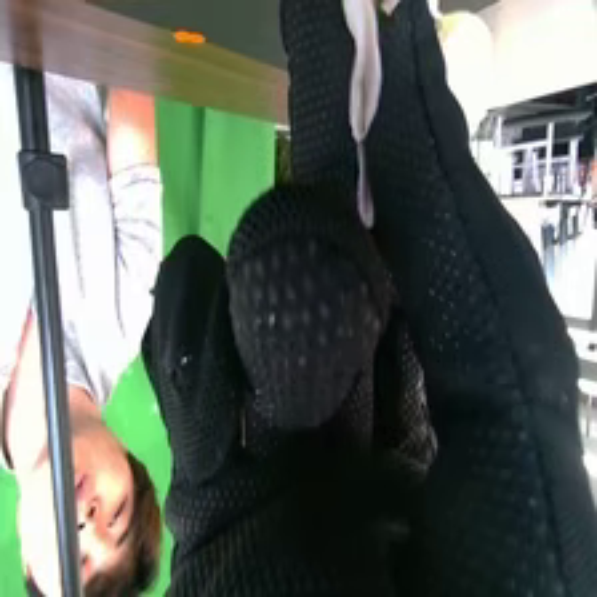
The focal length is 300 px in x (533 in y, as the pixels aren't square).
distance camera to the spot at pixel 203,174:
113 cm
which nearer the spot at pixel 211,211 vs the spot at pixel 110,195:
The spot at pixel 110,195
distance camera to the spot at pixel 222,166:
117 cm
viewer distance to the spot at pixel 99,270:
50 cm
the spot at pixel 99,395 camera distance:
55 cm
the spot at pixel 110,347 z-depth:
54 cm
